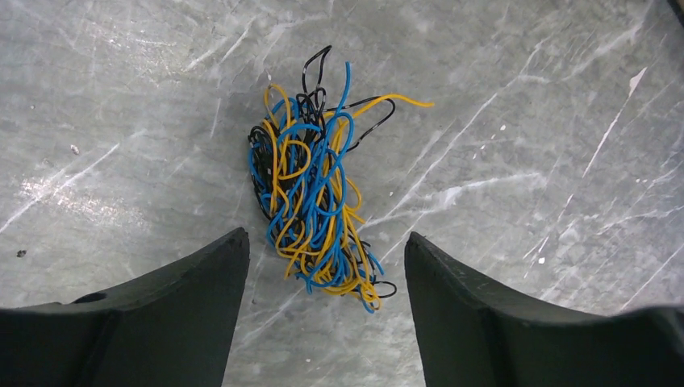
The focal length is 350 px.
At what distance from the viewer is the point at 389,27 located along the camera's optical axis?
0.644ft

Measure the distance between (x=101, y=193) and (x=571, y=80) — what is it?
12.24 inches

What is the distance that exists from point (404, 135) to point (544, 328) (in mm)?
180

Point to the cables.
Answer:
[310, 189]

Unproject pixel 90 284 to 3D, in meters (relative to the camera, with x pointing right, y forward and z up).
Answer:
(-0.128, 0.176, -0.045)

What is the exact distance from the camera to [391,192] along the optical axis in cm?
22.4

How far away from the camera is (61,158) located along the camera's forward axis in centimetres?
15.8

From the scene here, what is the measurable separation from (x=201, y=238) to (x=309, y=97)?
0.312 ft

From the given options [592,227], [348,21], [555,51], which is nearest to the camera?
[348,21]

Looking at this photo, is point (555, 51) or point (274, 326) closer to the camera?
point (274, 326)

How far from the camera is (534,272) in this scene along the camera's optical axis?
0.294 meters

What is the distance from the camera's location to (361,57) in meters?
0.195

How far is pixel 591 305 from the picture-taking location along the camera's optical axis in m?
0.337

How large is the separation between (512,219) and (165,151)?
0.244 meters

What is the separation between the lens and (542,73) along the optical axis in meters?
0.243

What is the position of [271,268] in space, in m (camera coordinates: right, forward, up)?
(-0.042, 0.209, -0.044)

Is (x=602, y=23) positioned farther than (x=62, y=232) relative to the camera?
Yes

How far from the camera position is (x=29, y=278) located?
6.53 inches
